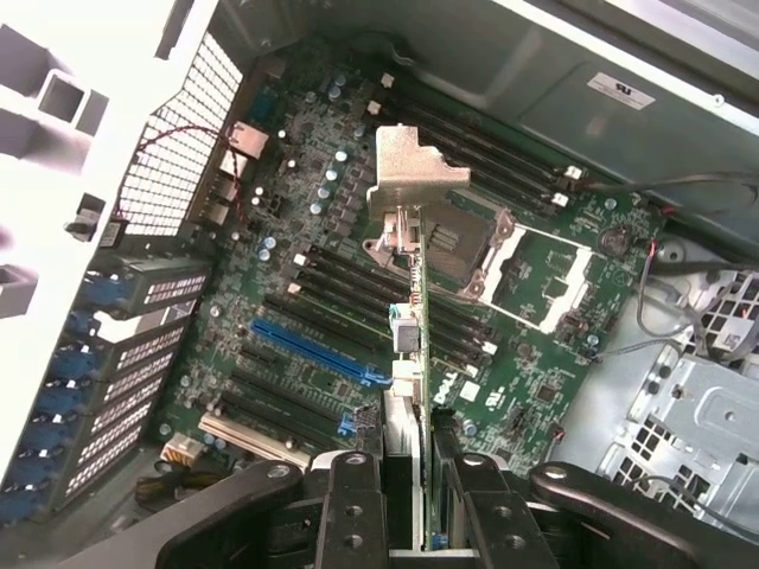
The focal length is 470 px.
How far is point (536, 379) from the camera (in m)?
0.351
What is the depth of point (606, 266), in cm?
34.3
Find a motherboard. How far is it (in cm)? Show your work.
Pixel: (536, 260)
Opposite edges: (218, 227), (581, 380)
Size in the image = sqrt((581 - 218)**2 + (380 - 227)**2) = 394 px
Real size ~ 29.1 cm
Distance from the camera = focal length * real size / size in the image = 470 * 29.1 / 394 = 34.7 cm
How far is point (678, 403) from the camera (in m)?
0.271
